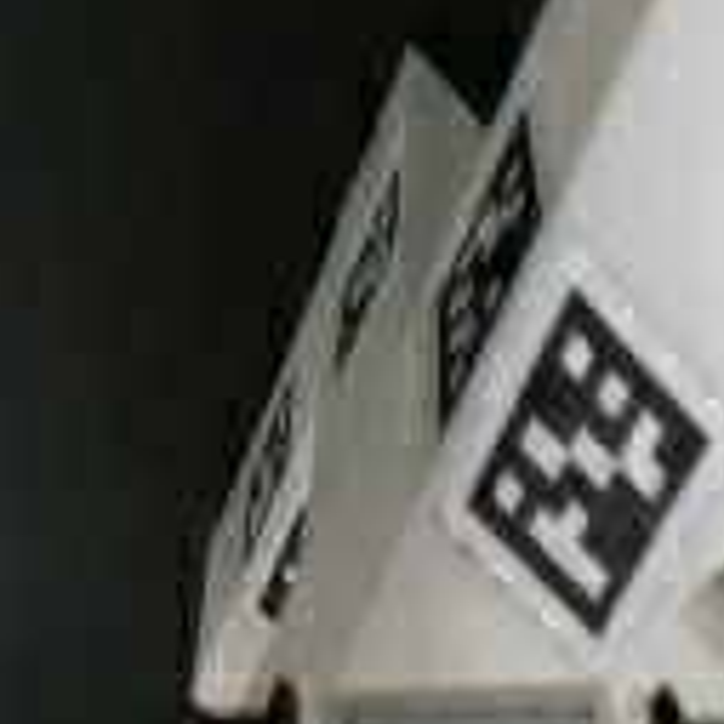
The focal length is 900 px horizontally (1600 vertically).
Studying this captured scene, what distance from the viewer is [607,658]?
4.49 inches

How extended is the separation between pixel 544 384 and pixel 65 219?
0.463 feet

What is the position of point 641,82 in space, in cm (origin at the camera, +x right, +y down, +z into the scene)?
(2.9, -1.7, 9.3)

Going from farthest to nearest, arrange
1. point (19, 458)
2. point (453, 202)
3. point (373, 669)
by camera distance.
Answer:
point (19, 458), point (453, 202), point (373, 669)

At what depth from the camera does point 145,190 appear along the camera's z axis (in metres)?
0.208

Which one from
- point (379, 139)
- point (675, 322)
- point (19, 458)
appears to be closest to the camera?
point (675, 322)

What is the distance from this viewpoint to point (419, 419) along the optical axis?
0.394ft

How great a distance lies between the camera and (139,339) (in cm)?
21.9

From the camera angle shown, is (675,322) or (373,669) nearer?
(675,322)

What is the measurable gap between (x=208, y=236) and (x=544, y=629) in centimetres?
11.8

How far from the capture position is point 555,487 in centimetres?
10.7

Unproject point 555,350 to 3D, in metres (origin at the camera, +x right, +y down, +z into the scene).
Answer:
(0.022, -0.001, 0.102)

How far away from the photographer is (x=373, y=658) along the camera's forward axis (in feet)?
0.389

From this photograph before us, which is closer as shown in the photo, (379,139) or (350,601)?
(350,601)

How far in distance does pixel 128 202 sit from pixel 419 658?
11.7 centimetres

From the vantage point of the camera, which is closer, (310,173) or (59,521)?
(310,173)

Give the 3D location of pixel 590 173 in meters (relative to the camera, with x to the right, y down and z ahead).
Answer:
(0.025, -0.011, 0.096)

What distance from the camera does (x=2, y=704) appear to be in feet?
0.835

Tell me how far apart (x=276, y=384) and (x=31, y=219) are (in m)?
0.060

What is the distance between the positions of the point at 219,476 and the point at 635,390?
0.473ft

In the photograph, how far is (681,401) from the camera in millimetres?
102

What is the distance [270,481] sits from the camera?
0.676ft
